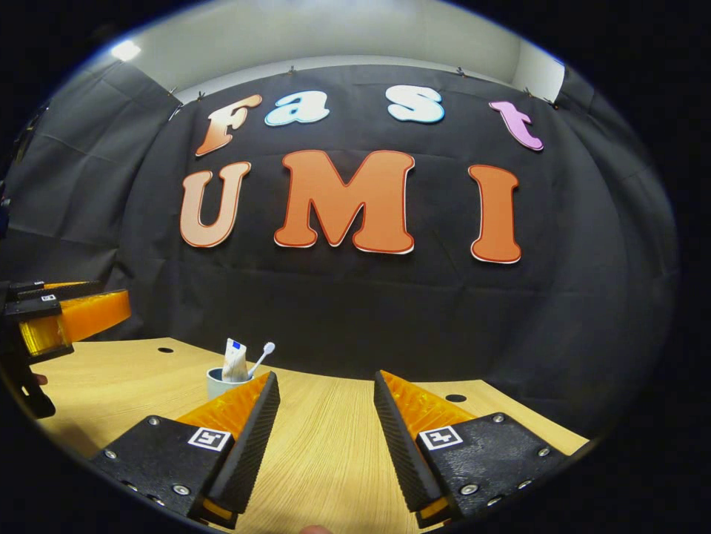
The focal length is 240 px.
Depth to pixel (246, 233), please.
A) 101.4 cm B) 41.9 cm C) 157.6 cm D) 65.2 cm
D)
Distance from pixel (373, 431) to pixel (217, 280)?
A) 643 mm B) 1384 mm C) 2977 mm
A)
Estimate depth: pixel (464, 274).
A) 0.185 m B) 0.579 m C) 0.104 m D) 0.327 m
B)
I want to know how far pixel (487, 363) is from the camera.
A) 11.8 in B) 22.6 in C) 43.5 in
B)
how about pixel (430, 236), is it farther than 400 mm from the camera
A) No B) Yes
B)
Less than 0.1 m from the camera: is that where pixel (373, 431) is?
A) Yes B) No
B)
